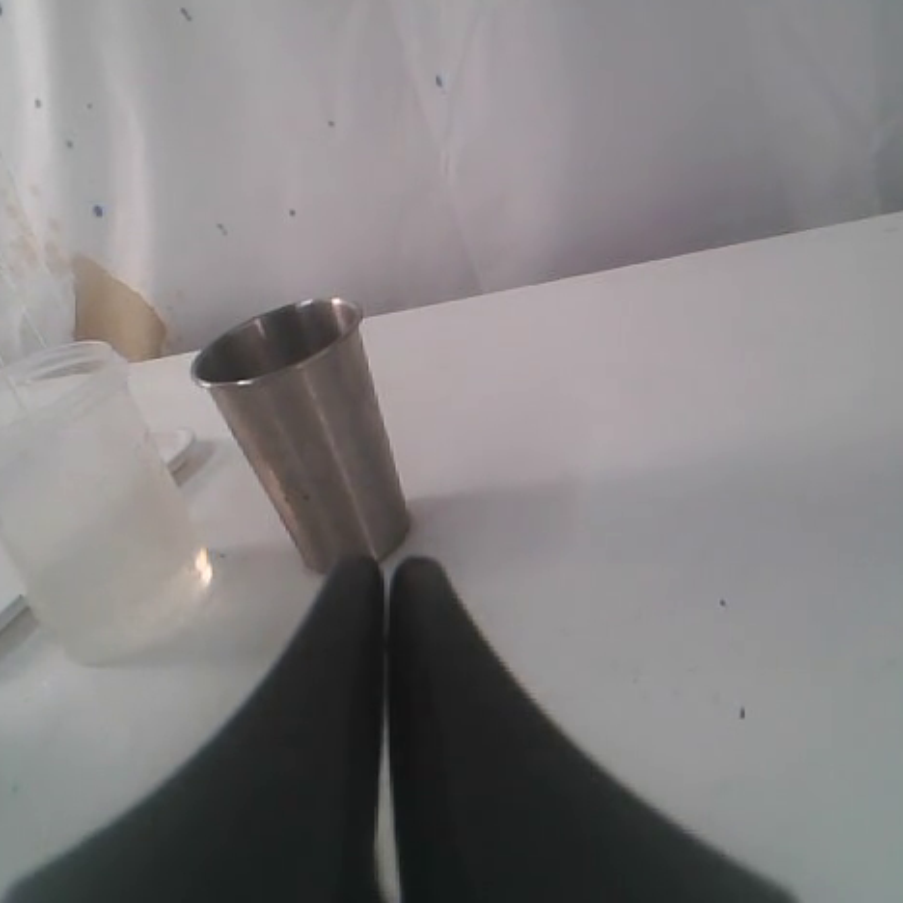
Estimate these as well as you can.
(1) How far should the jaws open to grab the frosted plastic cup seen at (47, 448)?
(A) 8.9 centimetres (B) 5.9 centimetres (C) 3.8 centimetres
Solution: A
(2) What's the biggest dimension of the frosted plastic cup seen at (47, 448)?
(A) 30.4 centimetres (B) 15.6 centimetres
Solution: B
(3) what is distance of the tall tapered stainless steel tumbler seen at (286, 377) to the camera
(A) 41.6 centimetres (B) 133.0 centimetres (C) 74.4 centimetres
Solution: A
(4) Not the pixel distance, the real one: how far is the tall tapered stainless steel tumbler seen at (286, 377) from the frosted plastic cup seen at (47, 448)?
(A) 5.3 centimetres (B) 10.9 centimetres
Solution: B
